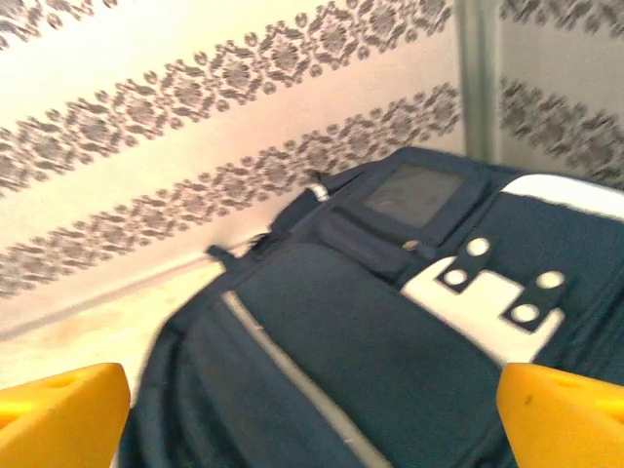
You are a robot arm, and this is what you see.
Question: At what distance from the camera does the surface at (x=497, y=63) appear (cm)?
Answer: 45.3 cm

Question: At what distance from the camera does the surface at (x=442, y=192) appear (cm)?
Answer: 39.5 cm

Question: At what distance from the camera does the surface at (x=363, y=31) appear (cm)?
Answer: 44.2 cm

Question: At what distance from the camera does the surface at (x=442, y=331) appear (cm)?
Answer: 27.8 cm

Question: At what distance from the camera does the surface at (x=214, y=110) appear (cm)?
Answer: 45.9 cm

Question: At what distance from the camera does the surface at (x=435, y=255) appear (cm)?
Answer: 34.2 cm

